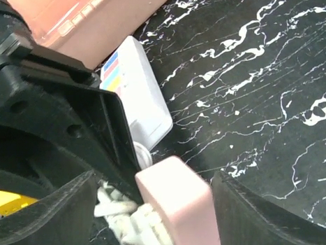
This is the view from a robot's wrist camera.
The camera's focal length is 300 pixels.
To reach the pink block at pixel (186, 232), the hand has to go right.
